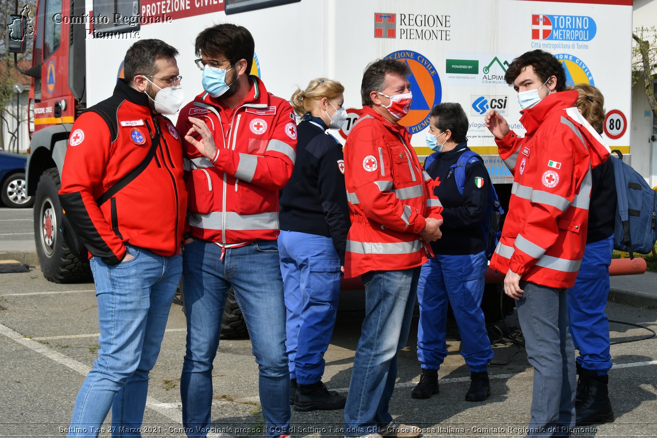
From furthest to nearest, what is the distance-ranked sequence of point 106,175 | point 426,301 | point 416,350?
1. point 416,350
2. point 426,301
3. point 106,175

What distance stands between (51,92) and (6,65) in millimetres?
27880

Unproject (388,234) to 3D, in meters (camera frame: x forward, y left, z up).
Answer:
(3.79, -0.29, -0.07)

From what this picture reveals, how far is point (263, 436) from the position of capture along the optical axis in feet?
13.4

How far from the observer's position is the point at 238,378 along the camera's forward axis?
518 centimetres

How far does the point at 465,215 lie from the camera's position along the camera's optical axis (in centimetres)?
481

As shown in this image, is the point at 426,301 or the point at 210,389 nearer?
the point at 210,389

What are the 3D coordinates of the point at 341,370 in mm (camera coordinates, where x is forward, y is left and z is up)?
(5453, -92, -1047)

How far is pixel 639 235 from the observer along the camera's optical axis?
452cm

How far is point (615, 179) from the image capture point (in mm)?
4516

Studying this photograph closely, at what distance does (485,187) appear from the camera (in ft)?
16.0

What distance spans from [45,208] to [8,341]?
3.05 meters

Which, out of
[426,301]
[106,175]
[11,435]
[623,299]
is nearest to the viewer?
[106,175]

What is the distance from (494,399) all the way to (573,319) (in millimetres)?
724

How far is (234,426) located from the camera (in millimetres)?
4219

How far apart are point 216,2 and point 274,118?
3044 millimetres

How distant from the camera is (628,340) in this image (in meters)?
6.37

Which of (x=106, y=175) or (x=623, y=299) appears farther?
(x=623, y=299)

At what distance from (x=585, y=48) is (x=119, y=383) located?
4.52 meters

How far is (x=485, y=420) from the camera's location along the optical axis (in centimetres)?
443

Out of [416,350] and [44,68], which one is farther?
[44,68]

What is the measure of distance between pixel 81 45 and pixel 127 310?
19.5ft

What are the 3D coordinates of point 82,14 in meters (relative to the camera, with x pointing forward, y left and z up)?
(8.40, 2.62, 2.18)
